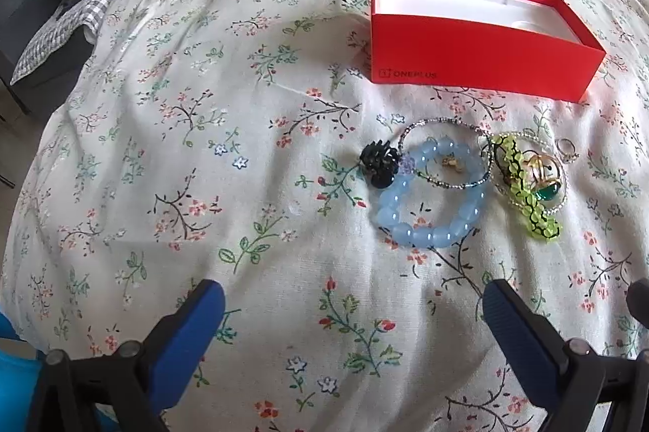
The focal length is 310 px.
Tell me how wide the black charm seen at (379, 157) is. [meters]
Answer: 0.021 m
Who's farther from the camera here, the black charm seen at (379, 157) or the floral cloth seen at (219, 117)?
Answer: the floral cloth
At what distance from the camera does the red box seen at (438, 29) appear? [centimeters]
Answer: 16.7 cm
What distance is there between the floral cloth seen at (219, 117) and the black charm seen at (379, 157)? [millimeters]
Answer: 122 mm
